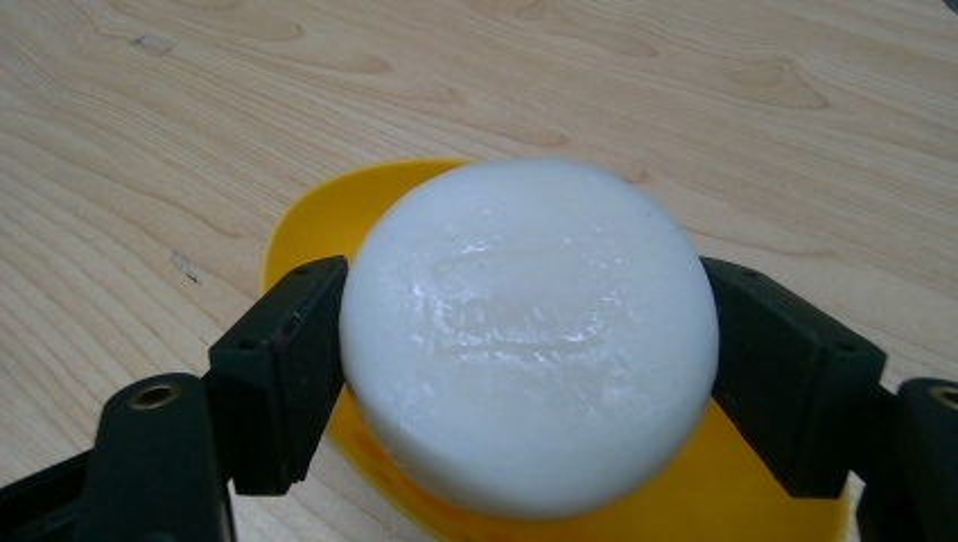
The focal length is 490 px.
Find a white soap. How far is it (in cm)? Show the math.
Location: (529, 328)
Opposite edges: (342, 339), (717, 339)
Span in pixels = 717 − 342 = 375 px
Physical span ≈ 6.1 cm
Depth = focal length × physical span / span in pixels = 490 × 6.1 / 375 = 8.0 cm
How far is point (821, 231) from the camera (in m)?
0.165
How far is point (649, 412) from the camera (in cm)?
7.1
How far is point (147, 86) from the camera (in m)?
0.217
